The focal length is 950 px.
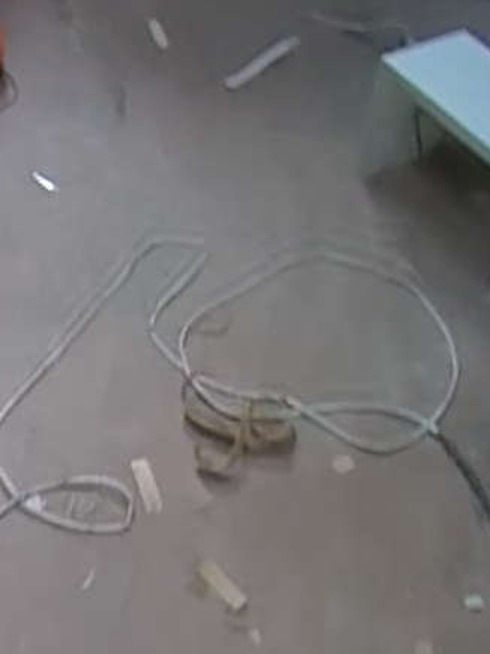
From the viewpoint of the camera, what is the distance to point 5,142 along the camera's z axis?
1684 millimetres

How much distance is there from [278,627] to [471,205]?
2.699ft

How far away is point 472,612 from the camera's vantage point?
1.147 metres

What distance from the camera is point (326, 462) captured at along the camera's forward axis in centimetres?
127.7

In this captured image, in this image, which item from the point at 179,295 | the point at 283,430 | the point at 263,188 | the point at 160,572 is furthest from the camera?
the point at 263,188

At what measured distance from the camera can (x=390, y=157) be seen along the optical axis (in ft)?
5.385

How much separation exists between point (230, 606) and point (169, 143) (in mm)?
899

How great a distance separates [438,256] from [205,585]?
2.511 ft

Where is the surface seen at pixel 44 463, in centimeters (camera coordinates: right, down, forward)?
(-26.1, 17.8, 123.4)

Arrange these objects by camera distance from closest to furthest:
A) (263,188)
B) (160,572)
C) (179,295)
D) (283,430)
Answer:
(160,572) < (283,430) < (179,295) < (263,188)

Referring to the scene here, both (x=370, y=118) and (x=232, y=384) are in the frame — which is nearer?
(x=232, y=384)

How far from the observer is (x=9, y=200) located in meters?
1.559

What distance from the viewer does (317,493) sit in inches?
49.15

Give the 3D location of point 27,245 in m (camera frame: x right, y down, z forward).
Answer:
(-0.335, -0.125, 1.473)

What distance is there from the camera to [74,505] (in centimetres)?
120.4

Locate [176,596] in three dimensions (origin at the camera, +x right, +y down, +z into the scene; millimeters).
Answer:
(-83, 325, 1141)

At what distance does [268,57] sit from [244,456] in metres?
0.913

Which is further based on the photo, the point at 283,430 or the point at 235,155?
the point at 235,155

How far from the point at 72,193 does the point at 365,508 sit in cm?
74.2

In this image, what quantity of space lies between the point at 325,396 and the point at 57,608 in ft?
1.524

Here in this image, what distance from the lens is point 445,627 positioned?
1124 mm

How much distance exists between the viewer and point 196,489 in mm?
1229

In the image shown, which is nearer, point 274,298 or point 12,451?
point 12,451
